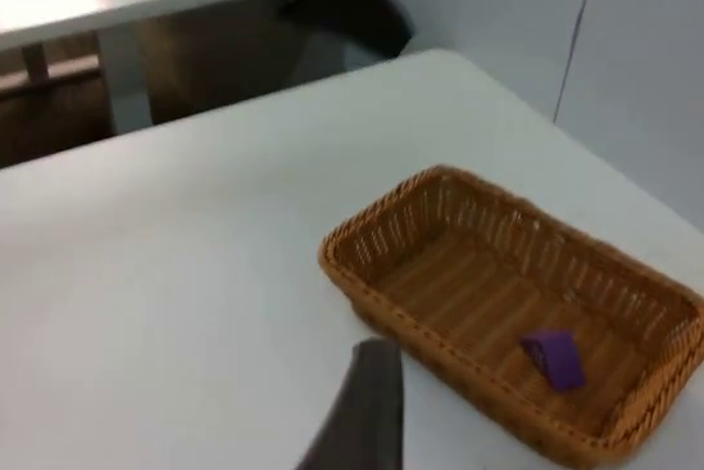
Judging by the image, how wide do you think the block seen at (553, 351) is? 36 millimeters
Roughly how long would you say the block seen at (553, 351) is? 50 millimeters
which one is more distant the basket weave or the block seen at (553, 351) the basket weave
